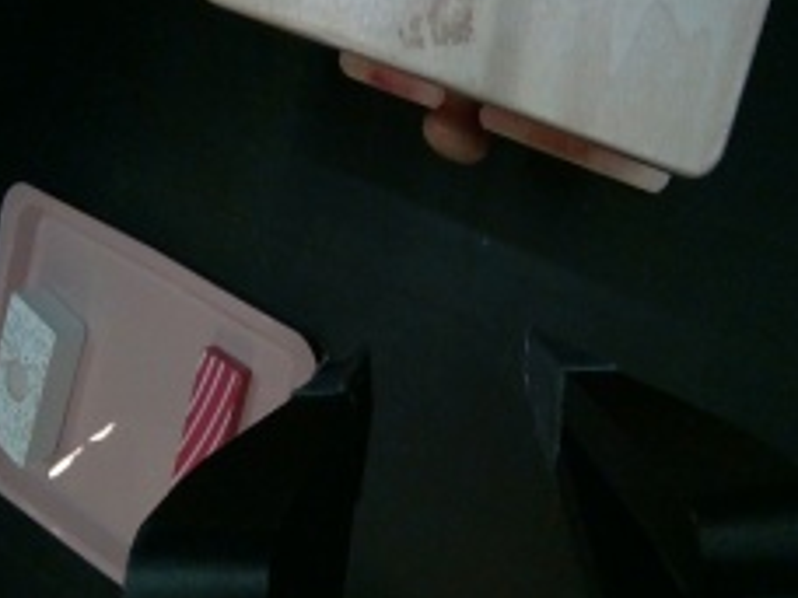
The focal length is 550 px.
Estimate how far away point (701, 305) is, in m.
0.220
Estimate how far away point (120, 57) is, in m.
0.301
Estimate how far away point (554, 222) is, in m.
0.235
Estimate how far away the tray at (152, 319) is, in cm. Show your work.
Real size ≈ 16.9 cm
Edge pixels: (28, 514), (170, 265)
Apparent size = √((170 − 28)² + (514 − 265)²) = 287 px
Distance from the camera = focal length × real size / apparent size = 550 × 16.9 / 287 = 32.4 cm
